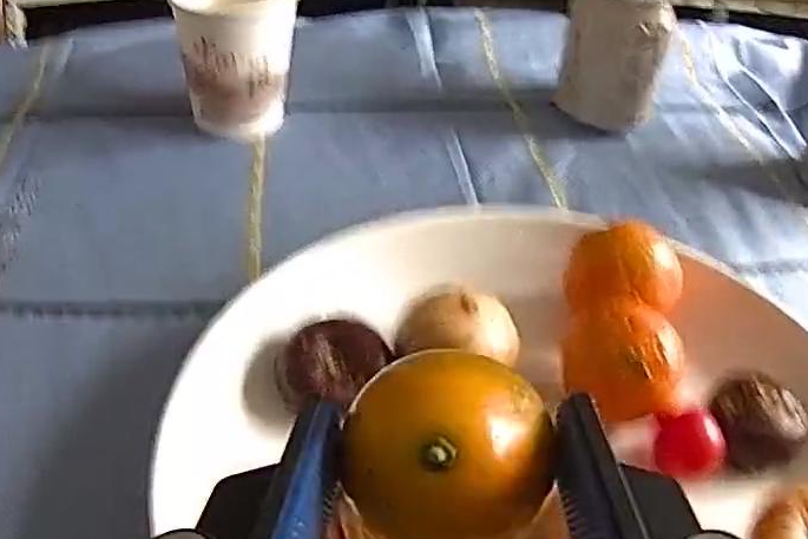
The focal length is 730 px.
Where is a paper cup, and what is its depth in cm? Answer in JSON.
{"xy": [235, 60], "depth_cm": 36.4}
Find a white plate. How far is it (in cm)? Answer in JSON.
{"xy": [218, 402], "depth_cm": 22.9}
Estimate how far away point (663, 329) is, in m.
0.250
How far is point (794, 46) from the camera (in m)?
0.573
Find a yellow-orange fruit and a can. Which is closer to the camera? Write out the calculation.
Yellow-orange fruit: pixel (445, 457), depth ≈ 10.3 cm
Can: pixel (615, 47), depth ≈ 41.1 cm
Compare the depths: 10.3 < 41.1
Closer to the camera: yellow-orange fruit
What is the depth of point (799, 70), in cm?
54.9
